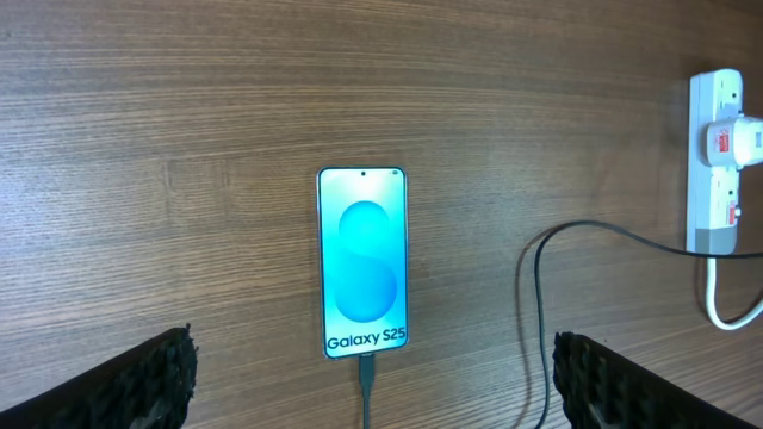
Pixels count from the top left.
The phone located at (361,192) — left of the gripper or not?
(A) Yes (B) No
(A) Yes
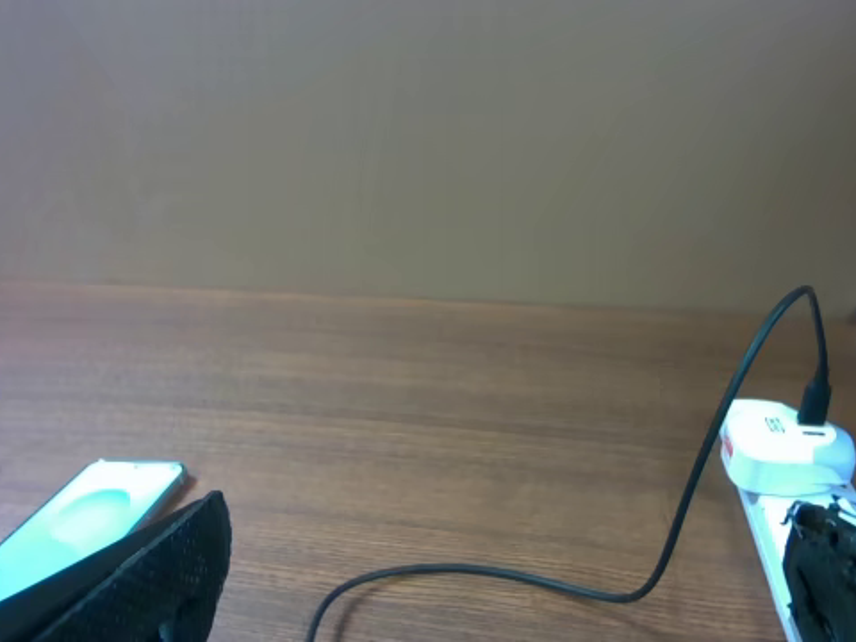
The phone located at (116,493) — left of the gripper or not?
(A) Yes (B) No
(A) Yes
